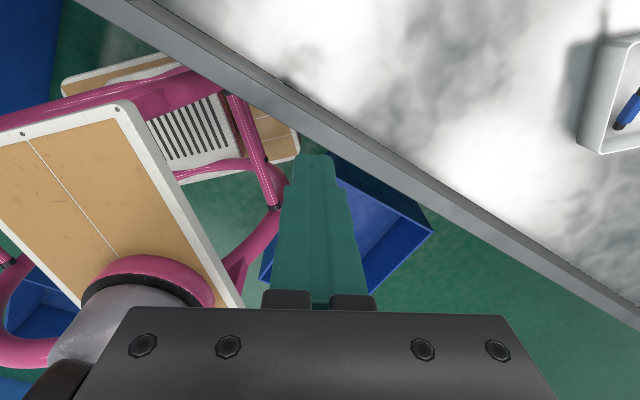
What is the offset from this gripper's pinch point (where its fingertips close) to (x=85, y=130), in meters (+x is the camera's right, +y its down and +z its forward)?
(-0.259, -0.060, 0.162)

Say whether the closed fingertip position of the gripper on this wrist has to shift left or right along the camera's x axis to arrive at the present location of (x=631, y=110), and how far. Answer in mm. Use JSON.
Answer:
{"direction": "right", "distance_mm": 474}

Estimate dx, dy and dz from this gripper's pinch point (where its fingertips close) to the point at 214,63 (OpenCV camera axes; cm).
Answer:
(-12.3, -14.5, 18.5)

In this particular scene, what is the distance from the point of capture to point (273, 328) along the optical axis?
58 millimetres

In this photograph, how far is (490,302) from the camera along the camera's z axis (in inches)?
79.04

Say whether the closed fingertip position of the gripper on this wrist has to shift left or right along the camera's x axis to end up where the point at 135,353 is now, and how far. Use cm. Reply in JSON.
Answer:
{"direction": "left", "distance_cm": 2.9}

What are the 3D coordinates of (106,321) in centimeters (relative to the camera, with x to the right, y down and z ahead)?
(-25.6, 14.5, 35.2)

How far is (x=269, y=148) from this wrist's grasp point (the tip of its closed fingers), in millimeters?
1067

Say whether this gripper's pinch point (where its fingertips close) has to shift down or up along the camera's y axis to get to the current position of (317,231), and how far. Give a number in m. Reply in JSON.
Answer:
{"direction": "down", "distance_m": 0.029}

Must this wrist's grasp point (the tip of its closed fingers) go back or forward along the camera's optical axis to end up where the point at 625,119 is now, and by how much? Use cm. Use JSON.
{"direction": "forward", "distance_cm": 28.8}

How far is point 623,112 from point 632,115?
0.038ft

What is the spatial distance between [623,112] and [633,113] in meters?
0.011

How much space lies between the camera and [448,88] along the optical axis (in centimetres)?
45.0

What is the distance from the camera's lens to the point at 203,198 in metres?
1.531

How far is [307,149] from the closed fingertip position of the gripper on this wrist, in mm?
1259

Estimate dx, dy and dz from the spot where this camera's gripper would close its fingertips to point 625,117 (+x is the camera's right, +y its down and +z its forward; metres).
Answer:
(0.476, -0.109, 0.286)

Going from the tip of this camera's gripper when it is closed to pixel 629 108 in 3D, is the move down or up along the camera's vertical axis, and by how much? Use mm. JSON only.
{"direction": "up", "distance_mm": 120}

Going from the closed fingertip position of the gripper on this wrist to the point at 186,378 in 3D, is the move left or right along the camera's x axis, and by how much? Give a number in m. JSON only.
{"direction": "left", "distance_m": 0.018}

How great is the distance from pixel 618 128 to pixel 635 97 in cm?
5.4

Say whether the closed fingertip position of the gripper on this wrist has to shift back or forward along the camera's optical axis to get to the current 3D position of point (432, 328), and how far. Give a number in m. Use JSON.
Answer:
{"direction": "back", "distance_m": 0.106}
